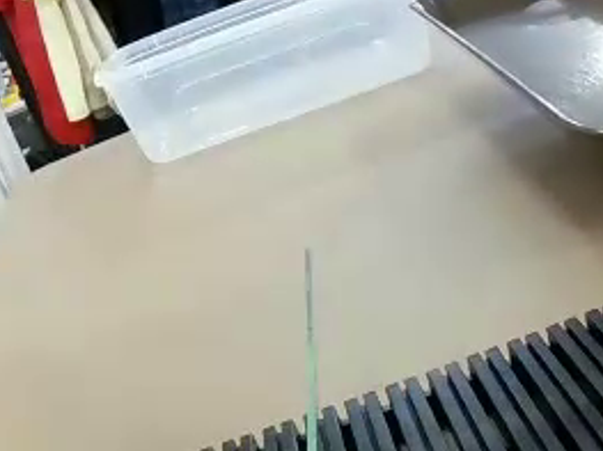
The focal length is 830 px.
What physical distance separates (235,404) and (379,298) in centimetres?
9.2

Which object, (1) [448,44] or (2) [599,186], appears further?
(1) [448,44]

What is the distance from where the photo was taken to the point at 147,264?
0.547m

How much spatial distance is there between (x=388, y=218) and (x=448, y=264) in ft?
0.276

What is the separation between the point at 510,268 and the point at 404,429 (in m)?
0.139

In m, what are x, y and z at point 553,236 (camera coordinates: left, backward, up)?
(-0.125, -0.397, -0.005)

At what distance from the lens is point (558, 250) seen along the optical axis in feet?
1.252

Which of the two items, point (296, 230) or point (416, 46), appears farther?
point (416, 46)

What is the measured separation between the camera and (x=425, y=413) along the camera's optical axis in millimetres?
269

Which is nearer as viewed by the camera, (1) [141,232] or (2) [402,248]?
(2) [402,248]

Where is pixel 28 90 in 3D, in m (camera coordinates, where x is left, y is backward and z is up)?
(0.747, -2.175, 0.380)

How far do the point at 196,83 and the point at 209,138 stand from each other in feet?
0.192

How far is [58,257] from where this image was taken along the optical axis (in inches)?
25.07

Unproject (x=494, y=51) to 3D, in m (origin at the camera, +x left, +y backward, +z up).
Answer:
(-0.134, -0.560, 0.123)

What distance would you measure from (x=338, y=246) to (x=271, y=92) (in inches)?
12.79

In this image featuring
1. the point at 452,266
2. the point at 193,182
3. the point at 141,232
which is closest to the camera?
the point at 452,266

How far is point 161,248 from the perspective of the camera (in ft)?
1.869

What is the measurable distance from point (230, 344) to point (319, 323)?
46mm

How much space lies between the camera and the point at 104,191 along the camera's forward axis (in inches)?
30.52

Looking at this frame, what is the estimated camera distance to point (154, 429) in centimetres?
35.1

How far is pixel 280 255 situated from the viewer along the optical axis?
1.600 ft

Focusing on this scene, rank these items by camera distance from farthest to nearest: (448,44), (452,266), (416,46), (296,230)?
(448,44)
(416,46)
(296,230)
(452,266)

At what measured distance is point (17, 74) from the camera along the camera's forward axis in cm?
216.4
